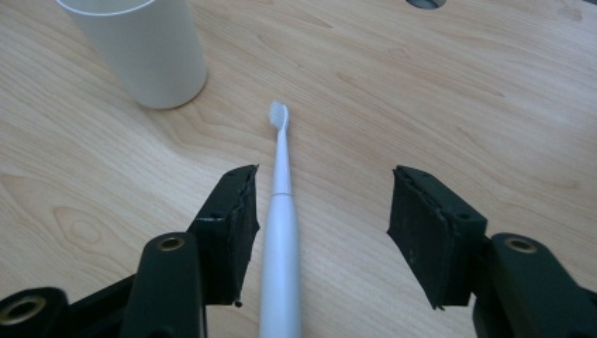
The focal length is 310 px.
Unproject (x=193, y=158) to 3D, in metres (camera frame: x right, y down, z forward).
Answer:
(-0.083, -0.008, 0.244)

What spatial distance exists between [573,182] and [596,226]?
1.38 inches

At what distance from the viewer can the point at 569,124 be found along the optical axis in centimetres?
26.5

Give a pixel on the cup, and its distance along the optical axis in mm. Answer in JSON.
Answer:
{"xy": [145, 48], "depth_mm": 204}

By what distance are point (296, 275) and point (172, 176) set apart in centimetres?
12.2

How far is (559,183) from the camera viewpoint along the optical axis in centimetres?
23.9

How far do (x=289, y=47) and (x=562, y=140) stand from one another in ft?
0.836

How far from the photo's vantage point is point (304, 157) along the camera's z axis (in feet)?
0.808

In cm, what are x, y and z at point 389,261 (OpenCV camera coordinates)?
(6.3, 6.4, 21.1)

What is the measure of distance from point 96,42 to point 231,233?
0.196m

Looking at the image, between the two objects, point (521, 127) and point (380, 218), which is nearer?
point (380, 218)

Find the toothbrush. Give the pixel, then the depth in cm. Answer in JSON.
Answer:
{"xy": [280, 233], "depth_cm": 20.1}

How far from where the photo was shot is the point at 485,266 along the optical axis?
0.067 metres

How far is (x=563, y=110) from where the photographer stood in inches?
10.68

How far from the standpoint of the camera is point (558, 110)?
0.271 meters

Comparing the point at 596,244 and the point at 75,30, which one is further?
the point at 75,30

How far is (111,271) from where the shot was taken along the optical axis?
0.674 feet

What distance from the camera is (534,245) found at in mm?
64

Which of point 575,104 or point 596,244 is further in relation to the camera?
point 575,104
